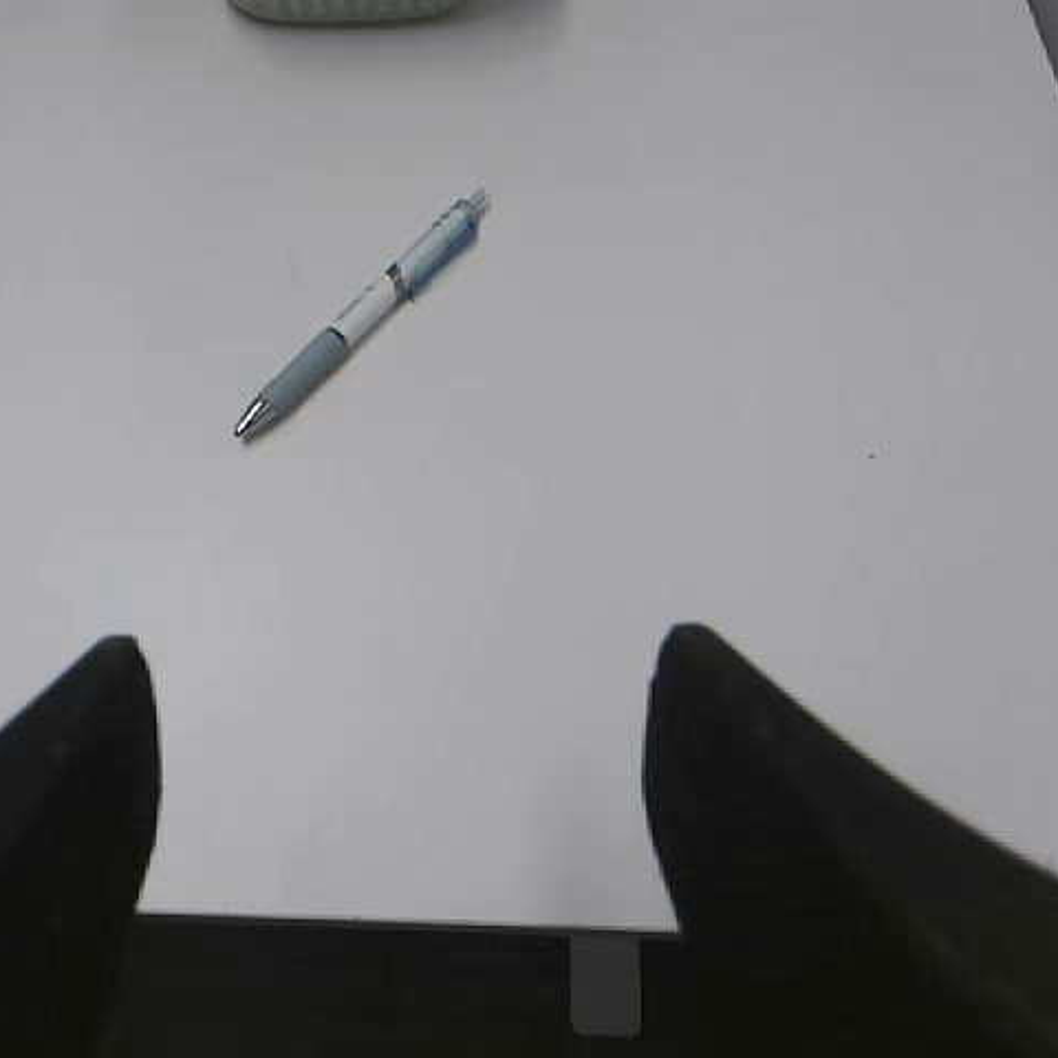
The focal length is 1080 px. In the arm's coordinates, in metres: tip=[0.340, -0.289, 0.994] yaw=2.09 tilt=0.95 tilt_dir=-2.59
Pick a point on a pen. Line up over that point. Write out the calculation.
Pen: at (450, 236)
Spot straight below the gripper: (439, 958)
Error right in the image ~ 0.013 m
Error up in the image ~ 0.253 m
Image right, in the arm's axes = (cos(yaw), sin(yaw)) = (cos(2.09), sin(2.09)) = (-0.496, 0.868)
Image up, in the arm's axes = (-sin(yaw), cos(yaw)) = (-0.868, -0.496)
Move = error right * image right + error up * image up = 0.013 * (-0.496, 0.868) + 0.253 * (-0.868, -0.496) = (-0.226, -0.114) m
New position = tip + move = (0.340, -0.289) + (-0.226, -0.114) = (0.114, -0.403) m
Distance to move = sqrt((-0.226)**2 + (-0.114)**2) = 0.253 m
Lined up to begin with (within 0.02 m)? 0.253 >= 0.02, so no
